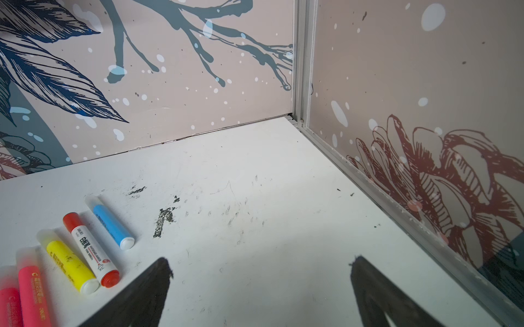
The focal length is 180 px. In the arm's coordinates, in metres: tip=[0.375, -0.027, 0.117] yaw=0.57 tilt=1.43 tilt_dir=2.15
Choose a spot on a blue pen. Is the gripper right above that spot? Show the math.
Blue pen: at (110, 223)
Spot straight below the gripper: below the image
Gap right in the image ≈ -0.200 m
Gap up in the image ≈ 0.107 m
Image right, in the arm's axes = (cos(yaw), sin(yaw)) = (cos(0.57), sin(0.57)) = (0.842, 0.540)
Image up, in the arm's axes = (-sin(yaw), cos(yaw)) = (-0.540, 0.842)
Move = gap right · image right + gap up · image up = -0.200 · (0.842, 0.540) + 0.107 · (-0.540, 0.842) = (-0.226, -0.018) m
New position = tip + move = (0.375, -0.027) + (-0.226, -0.018) = (0.149, -0.045) m
Length of the move = √((-0.226)² + (-0.018)²) = 0.227 m
Lined up (within 0.02 m)? 0.227 ≥ 0.02, so no
